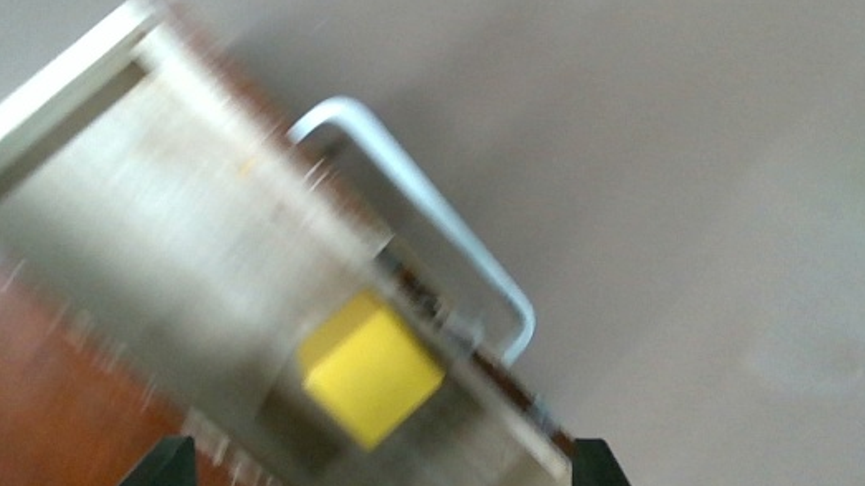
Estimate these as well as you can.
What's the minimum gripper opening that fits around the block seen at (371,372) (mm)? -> 54 millimeters
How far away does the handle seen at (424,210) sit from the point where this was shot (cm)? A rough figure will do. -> 48 centimeters
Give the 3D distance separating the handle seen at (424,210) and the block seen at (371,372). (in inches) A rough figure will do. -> 8 inches
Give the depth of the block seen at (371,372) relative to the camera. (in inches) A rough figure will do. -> 12 inches
